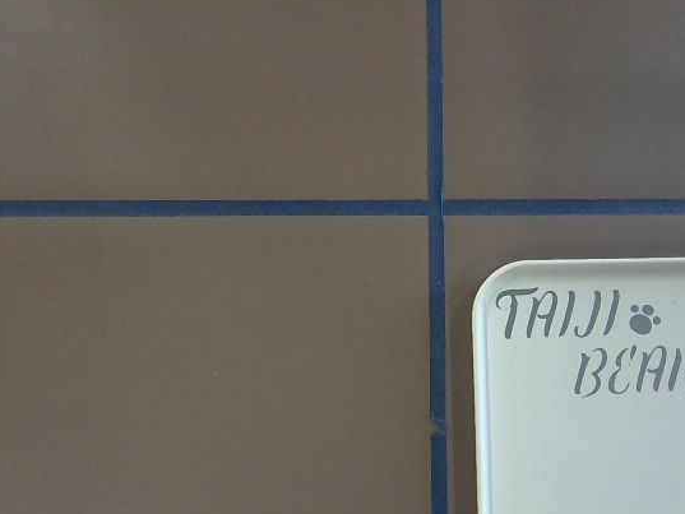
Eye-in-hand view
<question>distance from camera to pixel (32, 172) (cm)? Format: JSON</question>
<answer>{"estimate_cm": 37.1}</answer>
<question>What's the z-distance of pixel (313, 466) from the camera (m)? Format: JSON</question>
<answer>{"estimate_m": 0.364}</answer>
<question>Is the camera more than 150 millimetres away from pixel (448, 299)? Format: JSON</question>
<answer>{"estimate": true}</answer>
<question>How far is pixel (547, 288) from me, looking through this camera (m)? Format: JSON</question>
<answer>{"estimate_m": 0.367}</answer>
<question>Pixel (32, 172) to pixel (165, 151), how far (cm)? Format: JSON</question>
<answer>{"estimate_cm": 8.2}</answer>
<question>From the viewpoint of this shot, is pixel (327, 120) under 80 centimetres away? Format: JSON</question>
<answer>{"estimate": true}</answer>
